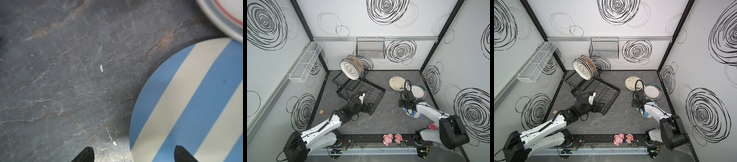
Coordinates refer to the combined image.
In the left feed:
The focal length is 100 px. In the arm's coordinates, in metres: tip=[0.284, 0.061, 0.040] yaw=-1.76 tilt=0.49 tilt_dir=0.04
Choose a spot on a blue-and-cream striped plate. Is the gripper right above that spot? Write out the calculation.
Blue-and-cream striped plate: pixel (214, 104)
Spot straight below the gripper: (135, 140)
Offset right in the image ≈ 0.088 m
Offset up in the image ≈ 0.037 m
Image right, in the arm's axes = (cos(yaw), sin(yaw)) = (cos(-1.76), sin(-1.76)) = (-0.188, -0.982)
Image up, in the arm's axes = (-sin(yaw), cos(yaw)) = (0.982, -0.188)
Move = offset right × image right + offset up × image up = 0.088 × (-0.188, -0.982) + 0.037 × (0.982, -0.188) = (0.020, -0.093) m
Target = tip + move = (0.284, 0.061) + (0.020, -0.093) = (0.304, -0.032) m
Length of the move = √(0.020² + (-0.093)²) = 0.095 m
Lined up (within 0.02 m)? 0.095 ≥ 0.02, so no
